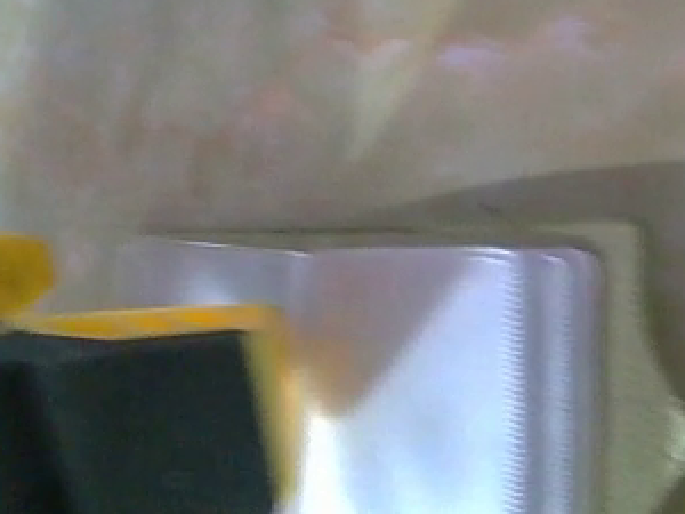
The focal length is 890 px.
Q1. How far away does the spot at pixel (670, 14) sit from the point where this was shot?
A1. 13.9 cm

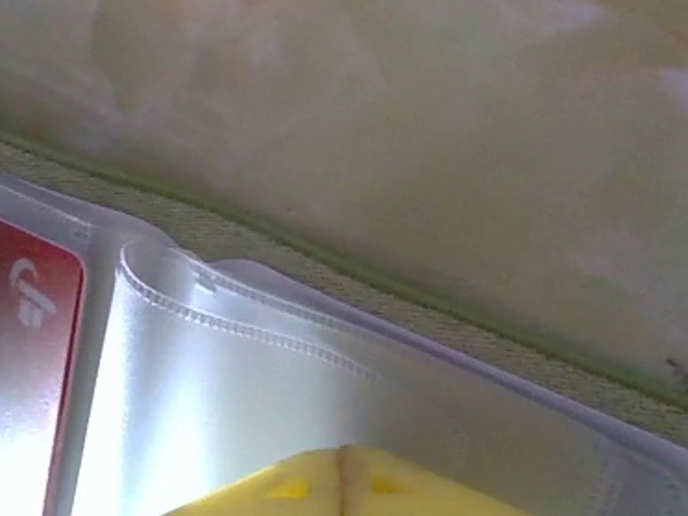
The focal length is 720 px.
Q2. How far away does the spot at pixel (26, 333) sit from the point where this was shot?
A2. 11.4 cm

